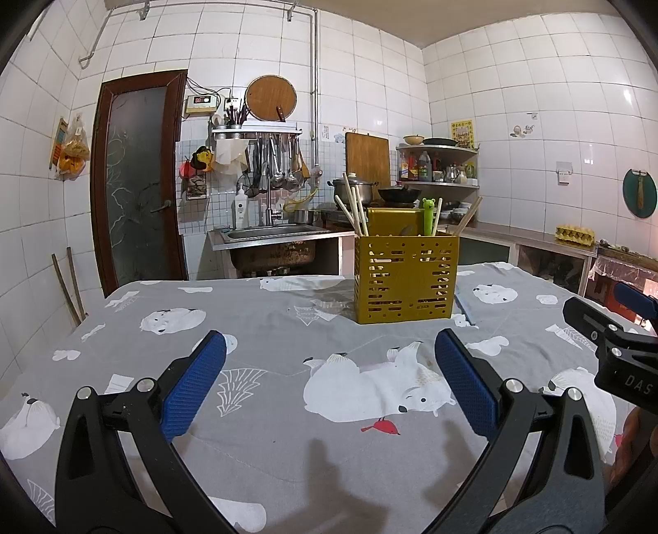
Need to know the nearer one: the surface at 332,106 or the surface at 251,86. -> surface at 251,86
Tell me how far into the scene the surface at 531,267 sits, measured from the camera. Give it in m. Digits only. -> 1.23
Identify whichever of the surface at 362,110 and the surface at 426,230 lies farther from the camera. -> surface at 362,110
